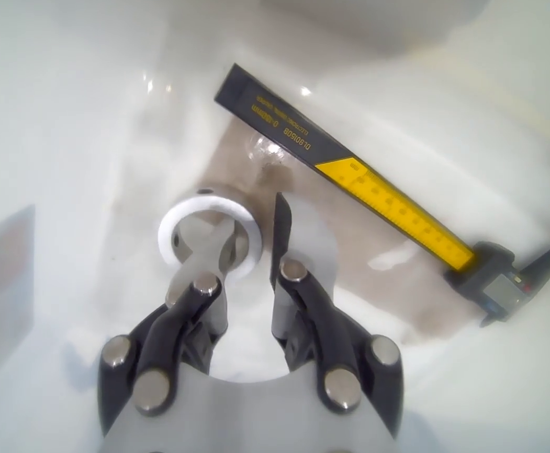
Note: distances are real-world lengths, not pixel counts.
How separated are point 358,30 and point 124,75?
0.314 feet

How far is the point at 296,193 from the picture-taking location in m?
0.125

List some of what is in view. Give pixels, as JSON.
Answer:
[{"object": "white plastic ring", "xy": [208, 205]}]

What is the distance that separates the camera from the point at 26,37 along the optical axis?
0.270 ft

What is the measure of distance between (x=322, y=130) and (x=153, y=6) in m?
0.080

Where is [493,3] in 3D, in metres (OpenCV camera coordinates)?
(0.092, -0.093, 0.099)

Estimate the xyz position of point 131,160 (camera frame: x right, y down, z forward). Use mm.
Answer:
(-66, -30, 110)

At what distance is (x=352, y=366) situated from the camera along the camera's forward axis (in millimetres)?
65

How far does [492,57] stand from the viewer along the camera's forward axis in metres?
0.109

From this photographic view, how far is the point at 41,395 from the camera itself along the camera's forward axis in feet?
0.613

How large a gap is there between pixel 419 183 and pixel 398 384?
0.098 m

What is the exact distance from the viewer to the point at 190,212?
11.9 cm

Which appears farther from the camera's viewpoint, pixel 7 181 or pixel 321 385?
pixel 7 181

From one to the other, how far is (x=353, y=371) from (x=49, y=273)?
0.538ft

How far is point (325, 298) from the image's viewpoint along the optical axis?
0.271 feet

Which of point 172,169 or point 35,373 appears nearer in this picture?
point 172,169

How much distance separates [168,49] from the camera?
92 millimetres

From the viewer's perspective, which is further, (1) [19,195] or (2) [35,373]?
(2) [35,373]
